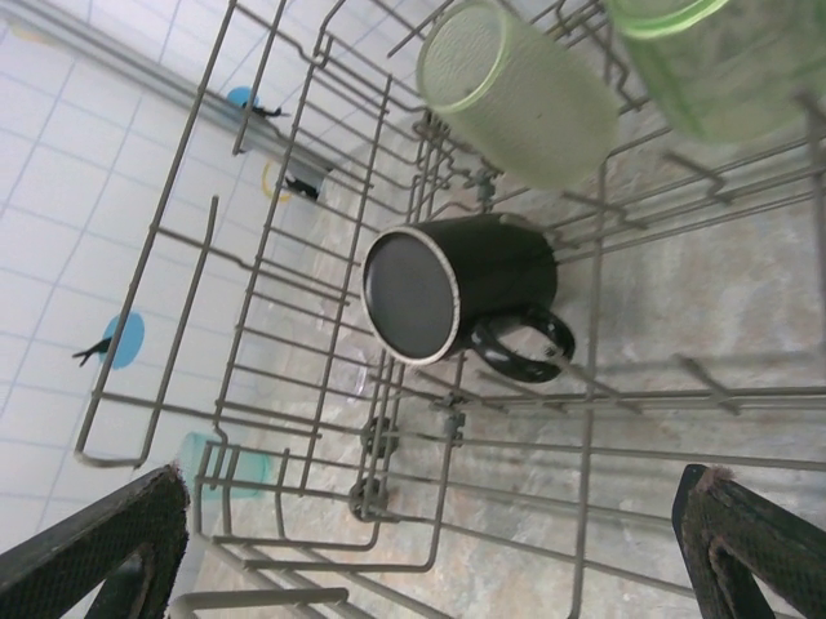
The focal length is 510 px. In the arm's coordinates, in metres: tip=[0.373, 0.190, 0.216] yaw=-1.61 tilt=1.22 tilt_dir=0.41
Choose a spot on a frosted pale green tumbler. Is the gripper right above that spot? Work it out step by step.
Frosted pale green tumbler: pixel (509, 89)
Spot straight below the gripper: (814, 565)
Error right in the image: about -0.014 m
Error up in the image: about 0.200 m
Image right, in the arm's axes = (cos(yaw), sin(yaw)) = (cos(-1.61), sin(-1.61)) = (-0.039, -0.999)
Image up, in the arm's axes = (-sin(yaw), cos(yaw)) = (0.999, -0.039)
Move = error right * image right + error up * image up = -0.014 * (-0.039, -0.999) + 0.200 * (0.999, -0.039) = (0.200, 0.006) m
New position = tip + move = (0.373, 0.190) + (0.200, 0.006) = (0.573, 0.196) m
Length of the move = sqrt(0.200^2 + 0.006^2) = 0.200 m
Lined up (within 0.02 m)? 0.200 >= 0.02, so no
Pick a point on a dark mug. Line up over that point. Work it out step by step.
Dark mug: pixel (448, 284)
Spot straight below the gripper: (814, 565)
Error right in the image: about -0.082 m
Error up in the image: about 0.130 m
Image right, in the arm's axes = (cos(yaw), sin(yaw)) = (cos(-1.61), sin(-1.61)) = (-0.039, -0.999)
Image up, in the arm's axes = (-sin(yaw), cos(yaw)) = (0.999, -0.039)
Move = error right * image right + error up * image up = -0.082 * (-0.039, -0.999) + 0.130 * (0.999, -0.039) = (0.133, 0.077) m
New position = tip + move = (0.373, 0.190) + (0.133, 0.077) = (0.506, 0.267) m
Length of the move = sqrt(0.133^2 + 0.077^2) = 0.154 m
Already lined up (within 0.02 m)? 0.154 >= 0.02, so no
